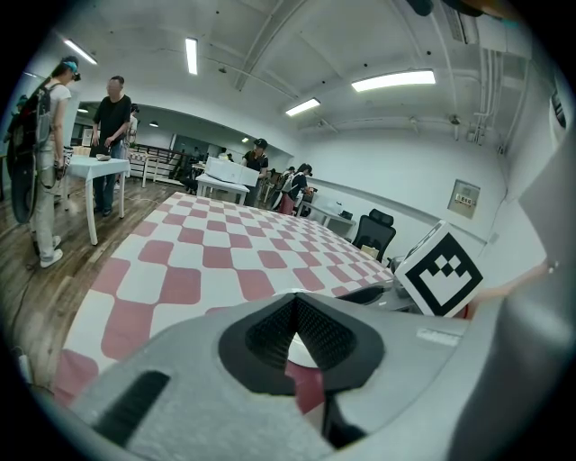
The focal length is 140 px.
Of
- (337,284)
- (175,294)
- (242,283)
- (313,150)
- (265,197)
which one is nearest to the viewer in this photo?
(175,294)

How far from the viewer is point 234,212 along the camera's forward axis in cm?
60.7

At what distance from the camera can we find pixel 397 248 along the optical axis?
2.138 metres

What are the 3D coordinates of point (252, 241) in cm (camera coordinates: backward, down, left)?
(-41.8, 4.0, 12.2)

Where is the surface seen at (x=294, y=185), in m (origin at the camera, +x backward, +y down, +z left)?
(-2.492, -0.813, -0.065)

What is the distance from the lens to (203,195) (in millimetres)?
1870

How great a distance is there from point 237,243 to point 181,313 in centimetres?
24.6

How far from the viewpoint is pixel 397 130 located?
2095 mm

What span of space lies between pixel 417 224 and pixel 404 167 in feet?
3.672

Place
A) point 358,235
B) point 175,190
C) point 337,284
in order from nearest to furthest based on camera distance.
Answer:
point 337,284
point 358,235
point 175,190

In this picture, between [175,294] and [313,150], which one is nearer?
[175,294]

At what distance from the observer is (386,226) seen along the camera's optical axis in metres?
1.632

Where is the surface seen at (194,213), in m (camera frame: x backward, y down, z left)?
(-0.437, -0.056, 0.353)

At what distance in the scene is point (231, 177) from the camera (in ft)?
5.082

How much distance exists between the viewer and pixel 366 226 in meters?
1.723

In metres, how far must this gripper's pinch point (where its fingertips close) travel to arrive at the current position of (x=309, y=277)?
0.248

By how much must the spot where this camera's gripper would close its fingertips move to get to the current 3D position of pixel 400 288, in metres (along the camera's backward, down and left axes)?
(-0.001, 0.008, -0.105)

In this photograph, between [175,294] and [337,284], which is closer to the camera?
[175,294]

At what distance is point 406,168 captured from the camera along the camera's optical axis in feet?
6.661

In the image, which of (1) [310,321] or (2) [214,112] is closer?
(1) [310,321]

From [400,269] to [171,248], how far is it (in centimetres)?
38.5

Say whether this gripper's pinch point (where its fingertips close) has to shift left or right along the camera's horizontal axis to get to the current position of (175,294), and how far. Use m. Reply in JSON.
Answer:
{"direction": "left", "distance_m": 0.185}

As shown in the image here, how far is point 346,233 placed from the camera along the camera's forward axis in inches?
120.00

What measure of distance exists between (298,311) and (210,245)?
1.000 ft

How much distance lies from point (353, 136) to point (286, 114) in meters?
2.435

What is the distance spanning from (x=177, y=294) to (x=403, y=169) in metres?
3.277

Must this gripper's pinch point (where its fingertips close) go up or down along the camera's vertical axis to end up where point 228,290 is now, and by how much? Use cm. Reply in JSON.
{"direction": "down", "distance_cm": 5.5}
